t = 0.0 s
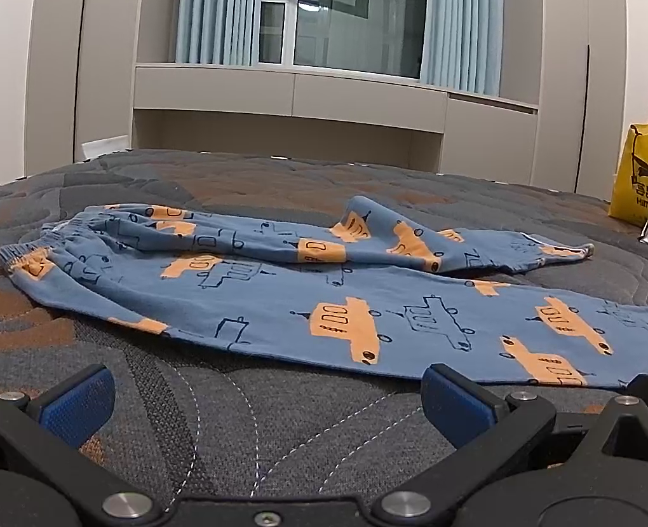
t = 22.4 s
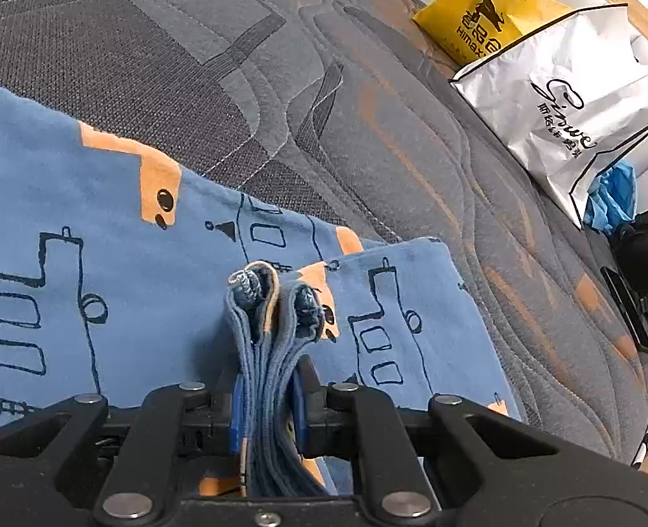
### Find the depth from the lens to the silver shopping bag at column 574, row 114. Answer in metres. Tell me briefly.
Roughly 0.65 m.

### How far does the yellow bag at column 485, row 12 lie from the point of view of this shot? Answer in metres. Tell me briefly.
Depth: 0.81 m.

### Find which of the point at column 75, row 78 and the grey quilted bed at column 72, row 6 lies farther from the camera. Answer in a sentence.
The grey quilted bed at column 72, row 6 is further away.

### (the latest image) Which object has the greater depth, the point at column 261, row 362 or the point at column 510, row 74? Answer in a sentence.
That's the point at column 510, row 74.

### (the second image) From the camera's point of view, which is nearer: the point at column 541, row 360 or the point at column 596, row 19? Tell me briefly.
the point at column 541, row 360

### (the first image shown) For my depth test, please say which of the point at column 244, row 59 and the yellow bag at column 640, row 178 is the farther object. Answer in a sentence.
The point at column 244, row 59 is further away.

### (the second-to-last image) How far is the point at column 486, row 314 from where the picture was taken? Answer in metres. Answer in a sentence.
I'd say 0.35 m.

